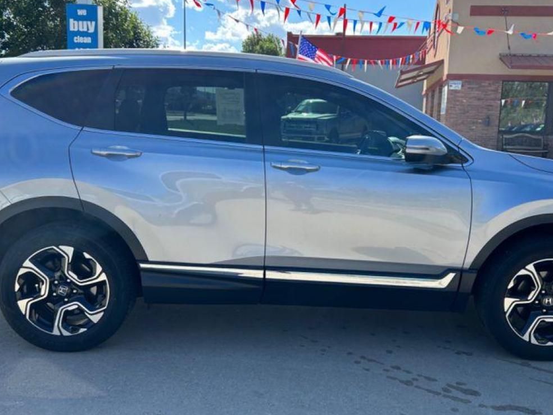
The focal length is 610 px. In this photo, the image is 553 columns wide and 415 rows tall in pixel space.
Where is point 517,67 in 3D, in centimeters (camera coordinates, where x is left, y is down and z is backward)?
(-699, -404, -1736)

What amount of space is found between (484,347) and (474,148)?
4.61 ft

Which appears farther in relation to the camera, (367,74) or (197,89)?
(367,74)

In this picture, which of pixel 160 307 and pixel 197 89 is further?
pixel 160 307

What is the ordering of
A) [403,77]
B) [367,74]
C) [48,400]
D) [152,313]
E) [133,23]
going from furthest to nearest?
[367,74]
[403,77]
[133,23]
[152,313]
[48,400]

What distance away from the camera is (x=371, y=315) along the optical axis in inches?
189

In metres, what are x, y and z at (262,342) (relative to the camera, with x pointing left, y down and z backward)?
(0.09, 0.94, -4.22)

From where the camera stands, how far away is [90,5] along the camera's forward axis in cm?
915

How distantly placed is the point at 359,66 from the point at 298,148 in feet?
90.5

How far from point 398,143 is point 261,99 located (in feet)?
3.07

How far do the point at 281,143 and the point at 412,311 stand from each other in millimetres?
1812

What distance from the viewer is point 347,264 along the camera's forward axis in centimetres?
382

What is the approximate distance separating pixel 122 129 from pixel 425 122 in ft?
6.38

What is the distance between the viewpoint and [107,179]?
3.76 meters

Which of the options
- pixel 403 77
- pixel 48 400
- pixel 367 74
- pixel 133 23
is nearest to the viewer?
pixel 48 400

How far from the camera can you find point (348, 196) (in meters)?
3.72

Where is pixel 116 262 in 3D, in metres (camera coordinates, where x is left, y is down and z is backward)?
(1.00, 0.34, -3.82)

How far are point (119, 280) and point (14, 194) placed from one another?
82cm

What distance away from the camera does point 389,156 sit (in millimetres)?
3855

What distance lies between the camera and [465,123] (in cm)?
1892

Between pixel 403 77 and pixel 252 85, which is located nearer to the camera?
pixel 252 85

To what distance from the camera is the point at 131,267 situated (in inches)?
154

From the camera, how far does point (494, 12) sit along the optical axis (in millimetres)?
18358
